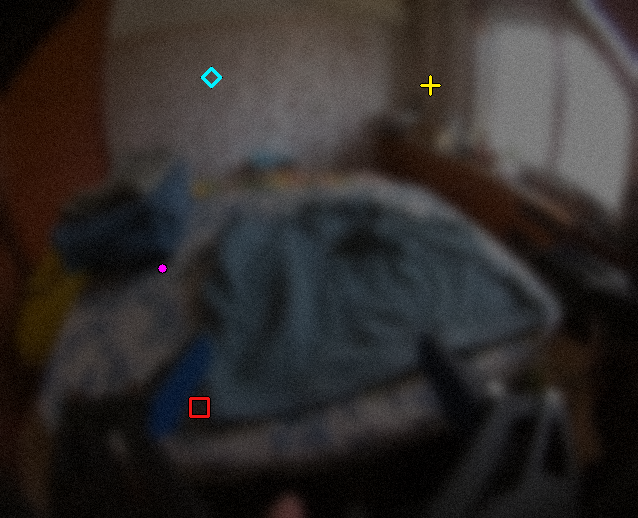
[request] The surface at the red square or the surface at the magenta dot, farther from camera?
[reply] The surface at the magenta dot.
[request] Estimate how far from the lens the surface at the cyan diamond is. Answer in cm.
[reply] 135.4 centimetres.
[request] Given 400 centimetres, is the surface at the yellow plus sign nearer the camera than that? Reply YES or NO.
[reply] YES.
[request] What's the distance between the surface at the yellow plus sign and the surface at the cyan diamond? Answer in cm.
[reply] 177.4 centimetres.
